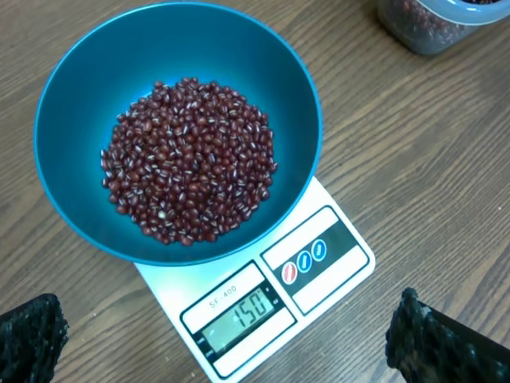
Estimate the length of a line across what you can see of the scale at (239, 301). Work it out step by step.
Real size ≈ 15.4 cm
Edges: (176, 330), (346, 216)
Apparent size = √((346 − 176)² + (330 − 216)²) = 205 px
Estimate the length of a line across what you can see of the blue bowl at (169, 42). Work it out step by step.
Real size ≈ 16.6 cm
Edges: (35, 159), (318, 108)
Apparent size = √((318 − 35)² + (159 − 108)²) = 288 px
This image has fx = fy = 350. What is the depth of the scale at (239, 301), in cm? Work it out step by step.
Depth = focal length × real size / apparent size = 350 × 15.4 / 205 = 26.3 cm
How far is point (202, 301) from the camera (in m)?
0.25
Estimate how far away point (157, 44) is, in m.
0.24
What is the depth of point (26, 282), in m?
0.27
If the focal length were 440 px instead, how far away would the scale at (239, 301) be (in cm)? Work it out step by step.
Depth = focal length × real size / apparent size = 440 × 15.4 / 205 = 33.1 cm
